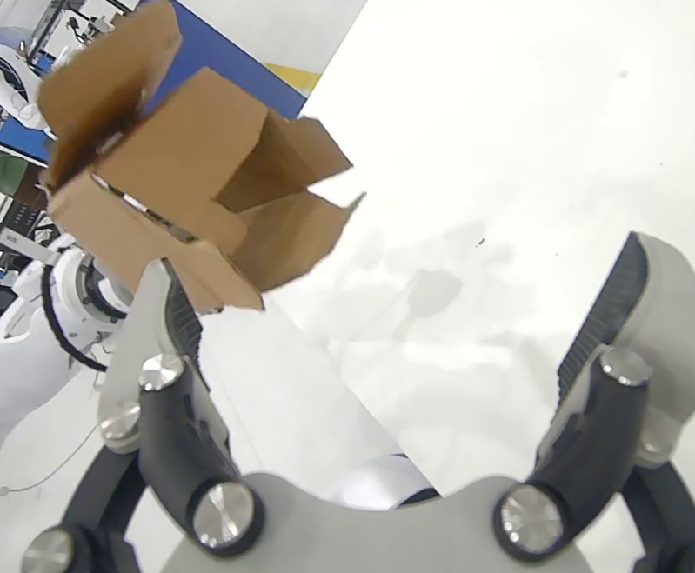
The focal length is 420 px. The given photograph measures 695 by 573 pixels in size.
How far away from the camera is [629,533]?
276 mm

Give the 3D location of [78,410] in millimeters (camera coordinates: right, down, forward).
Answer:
(-1809, 842, 2981)

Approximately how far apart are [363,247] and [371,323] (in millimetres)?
100

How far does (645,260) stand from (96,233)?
198mm

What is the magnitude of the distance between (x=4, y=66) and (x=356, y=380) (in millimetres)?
2363

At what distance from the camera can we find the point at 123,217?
17.0 cm

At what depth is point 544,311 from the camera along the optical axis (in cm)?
35.1

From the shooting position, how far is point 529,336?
1.160 ft

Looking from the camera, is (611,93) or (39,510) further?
(39,510)

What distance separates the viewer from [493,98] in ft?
1.471

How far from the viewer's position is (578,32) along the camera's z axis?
0.398 m

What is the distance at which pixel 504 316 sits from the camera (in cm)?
37.3

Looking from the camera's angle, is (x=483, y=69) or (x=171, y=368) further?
(x=483, y=69)

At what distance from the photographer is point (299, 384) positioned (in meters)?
1.563

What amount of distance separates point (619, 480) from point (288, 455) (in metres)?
1.542

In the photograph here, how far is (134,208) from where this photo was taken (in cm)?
16.5

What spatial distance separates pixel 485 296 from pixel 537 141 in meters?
0.166

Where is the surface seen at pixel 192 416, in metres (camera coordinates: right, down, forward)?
(-0.029, 0.024, 0.083)

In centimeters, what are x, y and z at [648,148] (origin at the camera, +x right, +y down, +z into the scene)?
(25.6, -11.5, 32.6)

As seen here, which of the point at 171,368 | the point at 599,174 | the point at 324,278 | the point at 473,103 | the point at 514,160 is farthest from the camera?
the point at 324,278

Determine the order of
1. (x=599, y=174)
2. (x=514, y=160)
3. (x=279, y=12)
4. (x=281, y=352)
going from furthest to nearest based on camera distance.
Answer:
1. (x=279, y=12)
2. (x=281, y=352)
3. (x=514, y=160)
4. (x=599, y=174)

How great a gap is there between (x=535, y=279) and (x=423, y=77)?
1.097 feet

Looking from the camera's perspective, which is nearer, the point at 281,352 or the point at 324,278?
the point at 324,278
